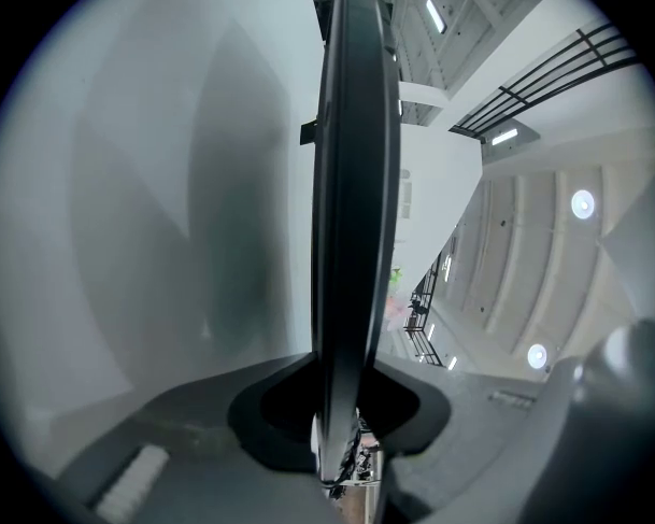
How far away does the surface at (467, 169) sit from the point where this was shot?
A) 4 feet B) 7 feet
B
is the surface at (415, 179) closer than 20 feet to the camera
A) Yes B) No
A
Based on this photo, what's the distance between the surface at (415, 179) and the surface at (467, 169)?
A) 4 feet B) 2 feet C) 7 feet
A
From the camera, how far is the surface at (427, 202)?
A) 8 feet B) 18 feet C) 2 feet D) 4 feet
A
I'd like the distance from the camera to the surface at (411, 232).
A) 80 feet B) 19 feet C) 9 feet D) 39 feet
C
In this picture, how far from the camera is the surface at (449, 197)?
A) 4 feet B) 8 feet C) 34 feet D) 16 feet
B
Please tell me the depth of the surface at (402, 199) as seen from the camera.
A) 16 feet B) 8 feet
B
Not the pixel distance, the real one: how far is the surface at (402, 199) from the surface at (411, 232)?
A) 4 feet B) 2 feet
B
